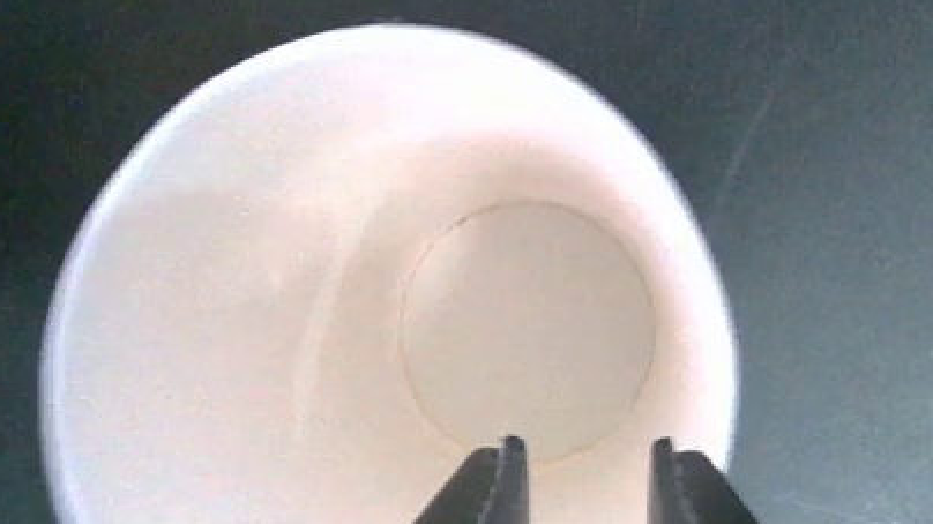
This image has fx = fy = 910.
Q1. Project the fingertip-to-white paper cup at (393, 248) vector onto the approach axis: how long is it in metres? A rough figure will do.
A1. 0.09

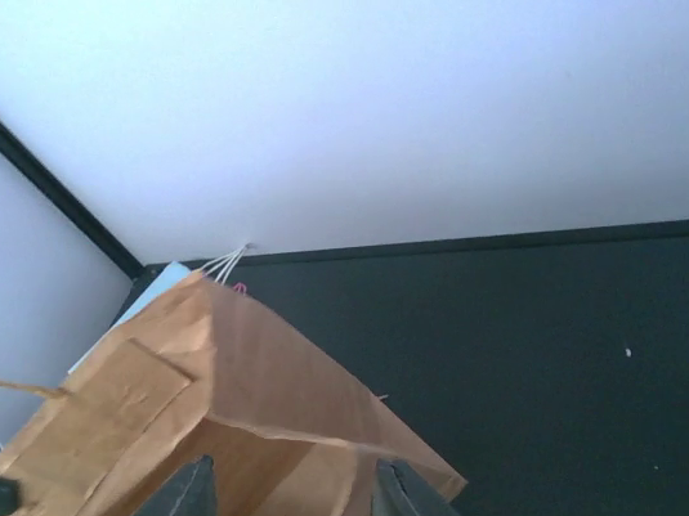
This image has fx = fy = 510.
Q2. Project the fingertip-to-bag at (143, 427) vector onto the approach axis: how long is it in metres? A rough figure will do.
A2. 0.12

